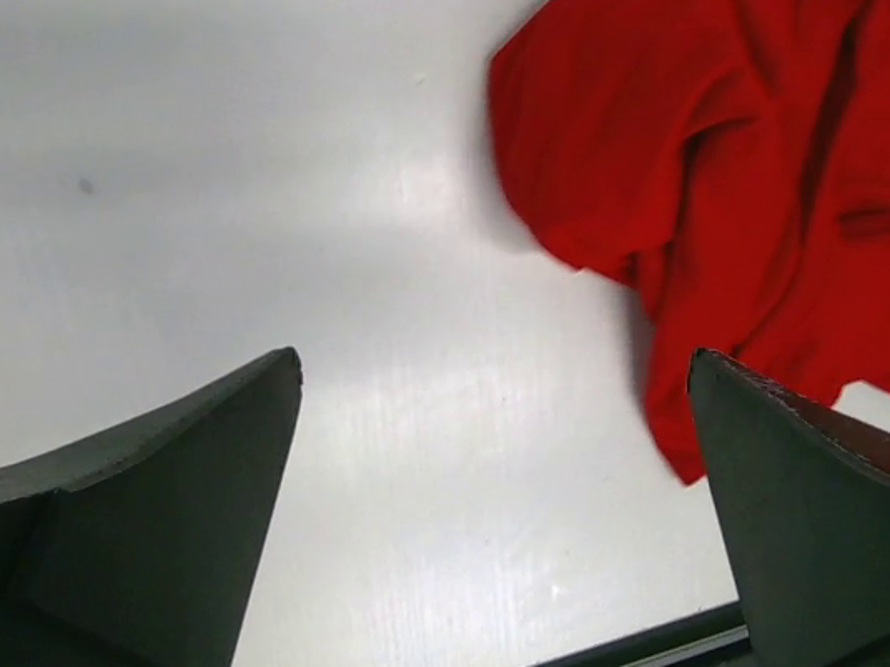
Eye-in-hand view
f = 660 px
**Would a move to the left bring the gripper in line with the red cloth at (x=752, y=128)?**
no

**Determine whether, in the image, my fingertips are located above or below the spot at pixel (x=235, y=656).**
above

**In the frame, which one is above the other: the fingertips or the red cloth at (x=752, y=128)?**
the red cloth at (x=752, y=128)

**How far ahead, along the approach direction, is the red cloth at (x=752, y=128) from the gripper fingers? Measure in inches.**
6

